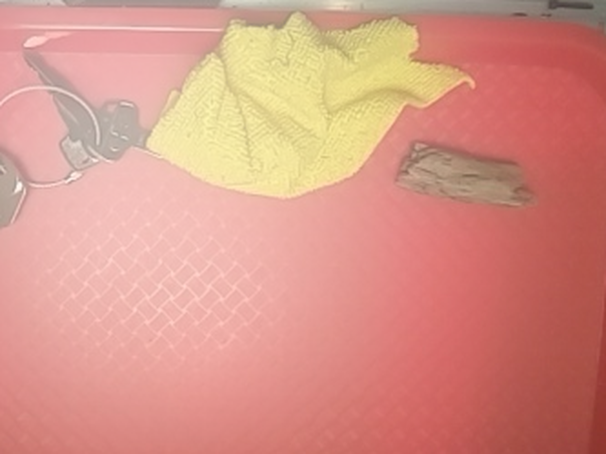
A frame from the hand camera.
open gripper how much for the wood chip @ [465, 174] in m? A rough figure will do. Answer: 0.02m
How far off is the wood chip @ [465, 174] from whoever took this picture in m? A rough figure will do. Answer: 0.28m
